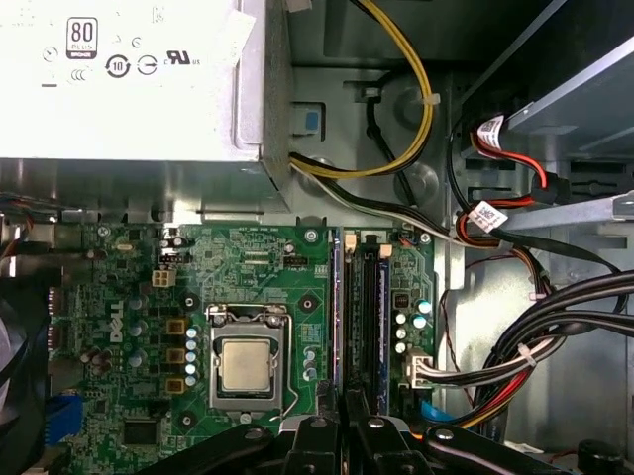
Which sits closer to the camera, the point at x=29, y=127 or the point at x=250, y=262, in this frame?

The point at x=29, y=127

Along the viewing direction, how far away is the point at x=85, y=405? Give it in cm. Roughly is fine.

About 25 cm

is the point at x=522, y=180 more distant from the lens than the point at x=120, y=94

Yes

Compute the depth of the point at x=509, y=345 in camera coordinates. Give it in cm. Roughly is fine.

About 20 cm

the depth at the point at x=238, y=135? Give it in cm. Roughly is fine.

About 11 cm

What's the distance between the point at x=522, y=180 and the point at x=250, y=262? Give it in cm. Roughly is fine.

About 19 cm

